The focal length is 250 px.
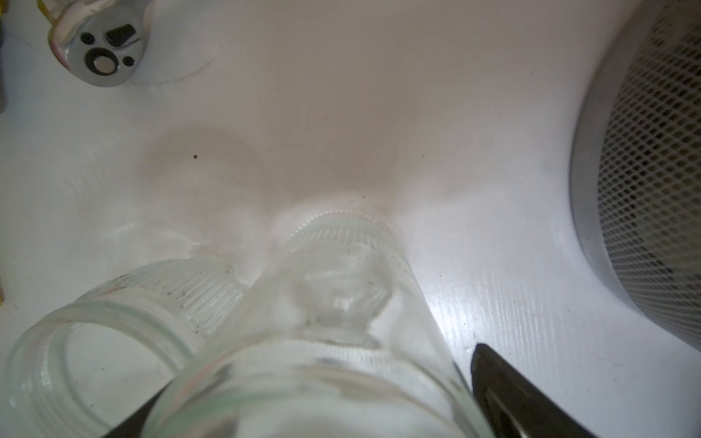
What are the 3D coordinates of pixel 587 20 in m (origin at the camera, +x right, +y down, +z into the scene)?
(0.119, -0.093, 0.122)

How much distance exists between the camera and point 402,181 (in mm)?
141

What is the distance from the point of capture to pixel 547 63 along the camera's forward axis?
126mm

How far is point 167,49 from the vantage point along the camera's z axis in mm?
133

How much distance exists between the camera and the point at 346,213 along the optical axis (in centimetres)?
14.6

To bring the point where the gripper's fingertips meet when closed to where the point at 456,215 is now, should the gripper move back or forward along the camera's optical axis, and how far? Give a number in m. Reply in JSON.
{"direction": "forward", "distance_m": 0.048}

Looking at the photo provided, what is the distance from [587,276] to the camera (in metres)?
0.15

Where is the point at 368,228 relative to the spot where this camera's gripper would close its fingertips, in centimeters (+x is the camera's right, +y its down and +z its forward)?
(1.1, -4.5, 4.7)

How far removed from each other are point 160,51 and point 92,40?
2.6cm

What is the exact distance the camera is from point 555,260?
0.482 ft

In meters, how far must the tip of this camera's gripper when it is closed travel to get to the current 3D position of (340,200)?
0.08

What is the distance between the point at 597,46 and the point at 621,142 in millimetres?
52

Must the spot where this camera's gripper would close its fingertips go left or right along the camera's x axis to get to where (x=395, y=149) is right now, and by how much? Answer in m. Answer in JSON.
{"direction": "right", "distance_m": 0.026}

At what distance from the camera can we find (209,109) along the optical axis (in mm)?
138

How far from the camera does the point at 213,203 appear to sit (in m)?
0.15

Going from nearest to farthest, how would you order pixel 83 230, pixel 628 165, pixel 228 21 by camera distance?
pixel 628 165 → pixel 228 21 → pixel 83 230

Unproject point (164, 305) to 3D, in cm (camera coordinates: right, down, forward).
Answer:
(-7.8, 3.4, 10.3)

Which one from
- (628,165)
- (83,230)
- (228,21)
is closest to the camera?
(628,165)

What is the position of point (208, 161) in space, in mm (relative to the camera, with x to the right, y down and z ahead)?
(-83, -31, 143)

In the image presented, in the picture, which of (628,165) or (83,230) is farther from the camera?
(83,230)

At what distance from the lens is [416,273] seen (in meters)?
0.15

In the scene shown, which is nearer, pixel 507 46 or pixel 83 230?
pixel 507 46

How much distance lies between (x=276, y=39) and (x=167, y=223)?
12.1 centimetres

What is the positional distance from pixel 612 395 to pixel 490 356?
16.7 centimetres

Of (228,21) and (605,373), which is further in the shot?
(605,373)

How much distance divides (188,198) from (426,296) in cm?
15.8

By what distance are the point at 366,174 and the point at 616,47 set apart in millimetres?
136
